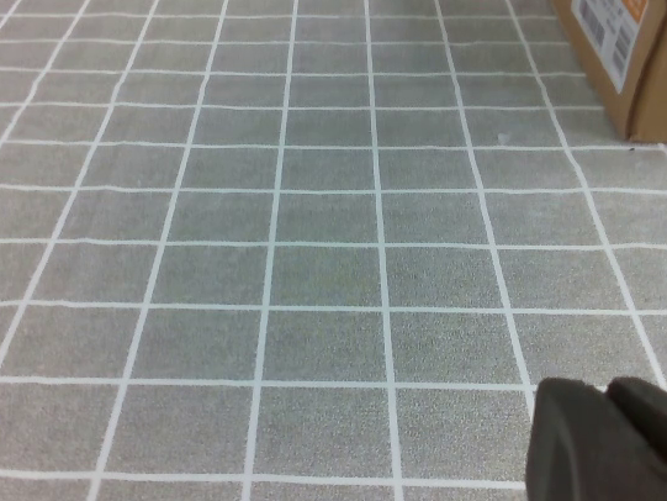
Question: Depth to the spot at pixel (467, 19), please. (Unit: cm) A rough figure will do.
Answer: 44 cm

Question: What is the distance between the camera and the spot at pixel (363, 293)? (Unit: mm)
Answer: 284 mm

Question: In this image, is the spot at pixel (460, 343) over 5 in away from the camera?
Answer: yes

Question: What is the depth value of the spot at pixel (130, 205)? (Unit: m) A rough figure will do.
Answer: 0.32 m

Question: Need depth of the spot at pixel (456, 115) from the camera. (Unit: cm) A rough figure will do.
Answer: 37 cm

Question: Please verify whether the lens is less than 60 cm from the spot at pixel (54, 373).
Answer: yes

